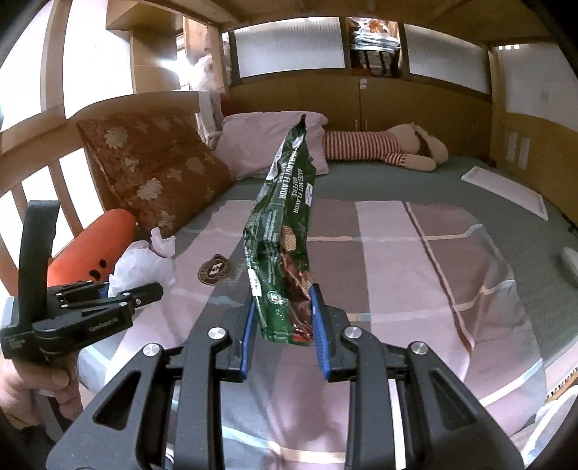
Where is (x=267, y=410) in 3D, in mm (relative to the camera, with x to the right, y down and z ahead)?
(-22, 204, 200)

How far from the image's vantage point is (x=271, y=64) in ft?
3.740

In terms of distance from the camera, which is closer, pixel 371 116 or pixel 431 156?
pixel 431 156

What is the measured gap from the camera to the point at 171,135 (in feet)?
2.003

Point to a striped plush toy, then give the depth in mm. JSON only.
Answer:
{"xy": [383, 148], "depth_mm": 932}

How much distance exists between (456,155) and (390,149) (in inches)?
27.86

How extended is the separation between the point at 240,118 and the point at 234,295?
35.88 inches

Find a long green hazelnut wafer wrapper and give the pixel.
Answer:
[284, 224]

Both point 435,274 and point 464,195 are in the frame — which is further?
point 464,195

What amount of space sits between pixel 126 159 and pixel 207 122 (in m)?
0.702

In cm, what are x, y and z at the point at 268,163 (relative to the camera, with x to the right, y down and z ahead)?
(-7.2, -28.5, 84.6)

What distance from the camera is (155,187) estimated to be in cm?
52.1

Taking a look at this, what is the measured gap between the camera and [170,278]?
204 millimetres

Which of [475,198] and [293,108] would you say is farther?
[293,108]

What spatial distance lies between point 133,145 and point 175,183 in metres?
0.179

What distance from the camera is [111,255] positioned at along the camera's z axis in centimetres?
38.3

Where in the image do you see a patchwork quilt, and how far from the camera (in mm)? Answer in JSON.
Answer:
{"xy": [397, 260], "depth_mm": 397}

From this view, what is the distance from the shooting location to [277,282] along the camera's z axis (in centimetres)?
10.7

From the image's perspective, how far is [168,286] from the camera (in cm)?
20.2

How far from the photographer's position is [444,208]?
0.524 m
